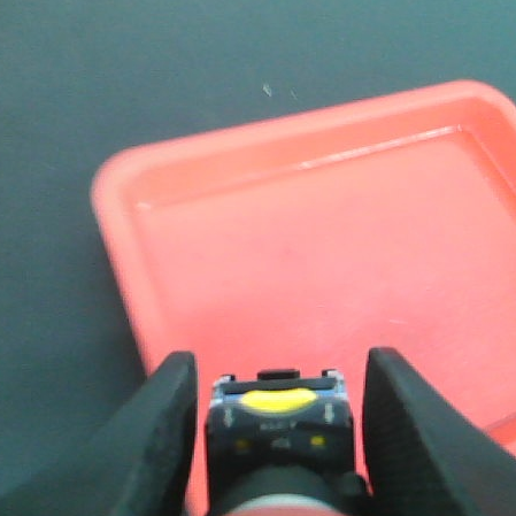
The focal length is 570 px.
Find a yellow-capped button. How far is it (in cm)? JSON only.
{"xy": [260, 400], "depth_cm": 10.9}
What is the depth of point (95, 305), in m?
0.352
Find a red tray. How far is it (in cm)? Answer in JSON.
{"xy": [414, 222], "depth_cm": 43.1}
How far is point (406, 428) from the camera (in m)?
0.091
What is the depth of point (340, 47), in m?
0.524
